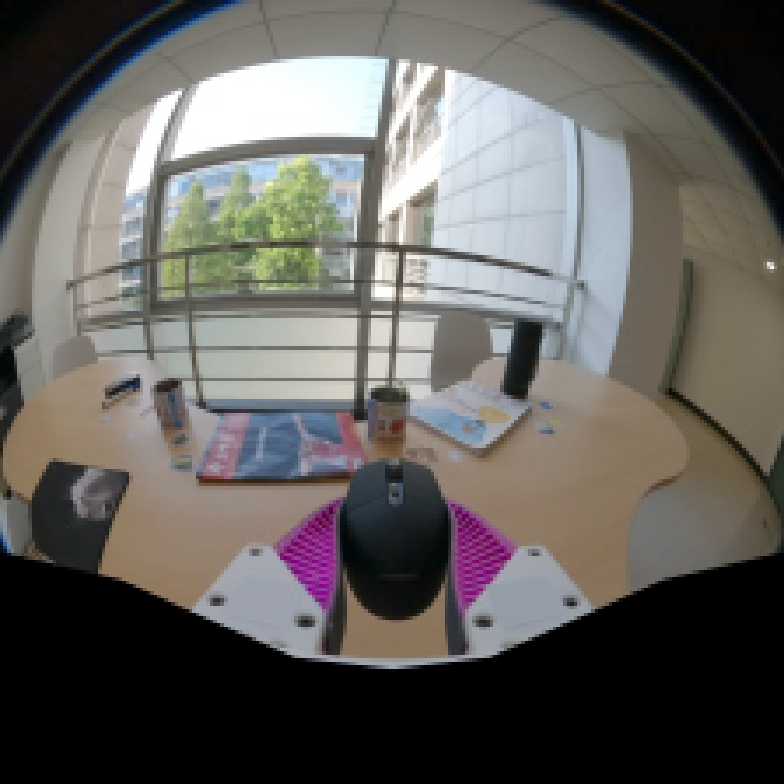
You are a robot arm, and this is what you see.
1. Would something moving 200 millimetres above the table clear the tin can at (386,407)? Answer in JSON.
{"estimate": true}
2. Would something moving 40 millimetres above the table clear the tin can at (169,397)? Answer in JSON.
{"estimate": false}
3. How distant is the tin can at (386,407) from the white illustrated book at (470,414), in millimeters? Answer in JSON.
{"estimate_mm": 231}
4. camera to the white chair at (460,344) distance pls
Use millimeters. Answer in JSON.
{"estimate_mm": 1510}
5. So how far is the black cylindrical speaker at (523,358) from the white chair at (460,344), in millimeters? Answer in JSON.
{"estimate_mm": 779}
